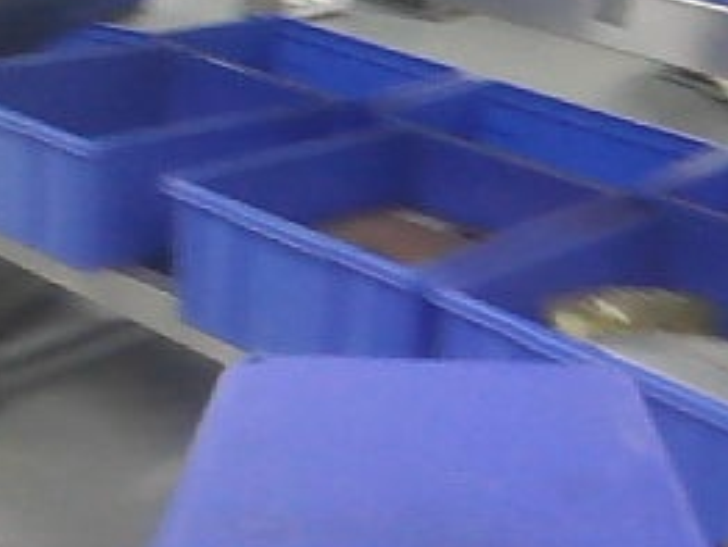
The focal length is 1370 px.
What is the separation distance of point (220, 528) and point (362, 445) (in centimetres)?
1.7

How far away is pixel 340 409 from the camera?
0.116m

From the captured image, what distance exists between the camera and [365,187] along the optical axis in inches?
70.24

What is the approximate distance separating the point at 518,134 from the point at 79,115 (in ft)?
2.007

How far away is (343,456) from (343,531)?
0.012m

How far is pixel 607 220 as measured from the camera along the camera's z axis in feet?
5.156

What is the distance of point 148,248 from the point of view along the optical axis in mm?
1709

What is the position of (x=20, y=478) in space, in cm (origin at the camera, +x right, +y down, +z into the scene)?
(-45.8, 27.6, 188.1)

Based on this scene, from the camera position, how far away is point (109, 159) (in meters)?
1.585

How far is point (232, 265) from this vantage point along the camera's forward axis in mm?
1538

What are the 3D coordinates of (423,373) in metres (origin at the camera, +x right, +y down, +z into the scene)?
(0.005, 0.009, 0.124)

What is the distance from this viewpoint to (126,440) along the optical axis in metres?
1.981

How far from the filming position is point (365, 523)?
9.8 cm

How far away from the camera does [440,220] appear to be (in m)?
1.820

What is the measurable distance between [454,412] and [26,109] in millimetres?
1812

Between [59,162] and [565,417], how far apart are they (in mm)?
1531

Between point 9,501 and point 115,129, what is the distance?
54.2 centimetres

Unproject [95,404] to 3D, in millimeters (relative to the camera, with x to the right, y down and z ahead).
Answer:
(-395, 194, 2067)
